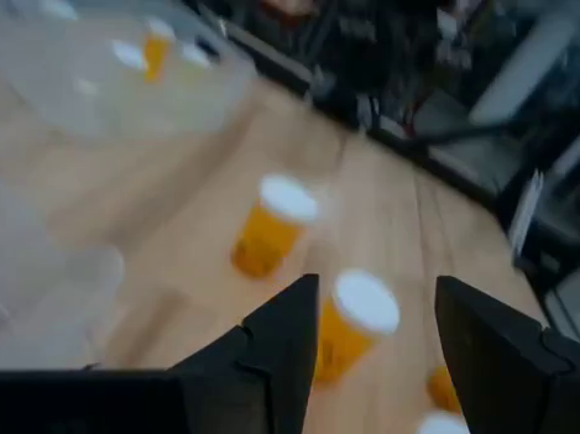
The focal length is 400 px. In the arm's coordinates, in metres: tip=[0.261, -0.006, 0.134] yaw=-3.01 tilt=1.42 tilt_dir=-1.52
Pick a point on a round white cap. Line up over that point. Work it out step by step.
Round white cap: pixel (286, 197)
Spot straight below the gripper: below the picture
Offset right in the picture ≈ -0.020 m
Offset up in the picture ≈ 0.180 m
Picture right, in the arm's axes = (cos(yaw), sin(yaw)) = (cos(-3.01), sin(-3.01)) = (-0.991, -0.131)
Picture up, in the arm's axes = (-sin(yaw), cos(yaw)) = (0.131, -0.991)
Move = offset right × picture right + offset up × picture up = -0.020 × (-0.991, -0.131) + 0.180 × (0.131, -0.991) = (0.043, -0.176) m
Target = tip + move = (0.261, -0.006) + (0.043, -0.176) = (0.304, -0.182) m
Distance to move = √(0.043² + (-0.176)²) = 0.181 m
Lined up to begin with (within 0.02 m)? 0.181 ≥ 0.02, so no
